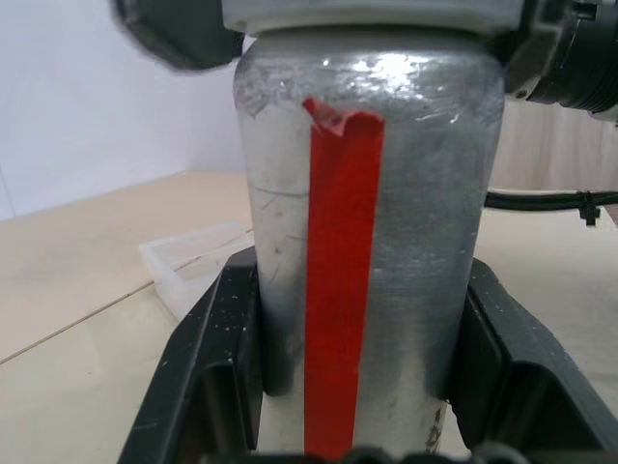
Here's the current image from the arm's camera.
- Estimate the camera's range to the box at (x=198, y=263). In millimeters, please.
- approx. 347 millimeters
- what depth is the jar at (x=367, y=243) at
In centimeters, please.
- approx. 5.7 centimeters
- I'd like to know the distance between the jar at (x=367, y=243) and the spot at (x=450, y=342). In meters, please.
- approx. 0.028 meters
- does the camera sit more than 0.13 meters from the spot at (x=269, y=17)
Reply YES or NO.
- NO
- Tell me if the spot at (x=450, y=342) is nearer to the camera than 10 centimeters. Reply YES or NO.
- YES
